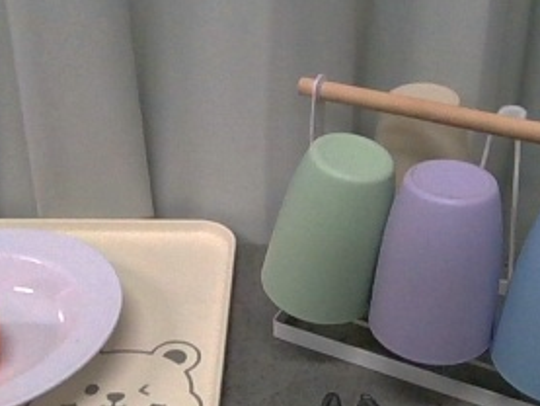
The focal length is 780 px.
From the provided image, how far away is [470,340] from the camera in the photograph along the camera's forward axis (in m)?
0.458

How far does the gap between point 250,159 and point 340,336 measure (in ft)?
0.587

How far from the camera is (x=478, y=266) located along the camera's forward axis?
438mm

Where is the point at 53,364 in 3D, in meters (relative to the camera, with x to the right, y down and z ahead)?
(-0.140, 0.104, 0.496)

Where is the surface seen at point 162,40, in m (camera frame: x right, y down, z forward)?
(-0.086, -0.130, 0.628)

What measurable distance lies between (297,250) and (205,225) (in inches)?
8.68

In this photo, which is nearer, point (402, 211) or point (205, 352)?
point (402, 211)

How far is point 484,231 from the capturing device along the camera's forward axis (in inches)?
16.95

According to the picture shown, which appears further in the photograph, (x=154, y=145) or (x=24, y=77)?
(x=154, y=145)

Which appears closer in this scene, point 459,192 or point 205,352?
point 459,192

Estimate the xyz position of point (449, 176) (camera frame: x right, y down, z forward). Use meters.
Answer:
(0.102, -0.015, 0.444)

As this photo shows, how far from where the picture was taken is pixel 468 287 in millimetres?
442

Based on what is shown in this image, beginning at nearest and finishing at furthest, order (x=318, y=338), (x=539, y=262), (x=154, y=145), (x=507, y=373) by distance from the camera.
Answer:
1. (x=539, y=262)
2. (x=507, y=373)
3. (x=318, y=338)
4. (x=154, y=145)

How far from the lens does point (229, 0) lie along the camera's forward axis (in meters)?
0.593

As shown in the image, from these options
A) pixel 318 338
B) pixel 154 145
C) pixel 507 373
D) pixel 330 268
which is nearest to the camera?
pixel 507 373

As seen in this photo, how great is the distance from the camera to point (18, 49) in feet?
1.975

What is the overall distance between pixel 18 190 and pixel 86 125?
4.20 inches

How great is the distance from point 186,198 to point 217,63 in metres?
0.137

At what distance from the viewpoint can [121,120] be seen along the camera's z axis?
2.124ft

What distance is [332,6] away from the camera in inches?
23.68

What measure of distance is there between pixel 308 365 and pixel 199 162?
217 millimetres

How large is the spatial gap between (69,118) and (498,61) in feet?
1.151

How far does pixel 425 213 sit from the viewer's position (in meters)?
0.430
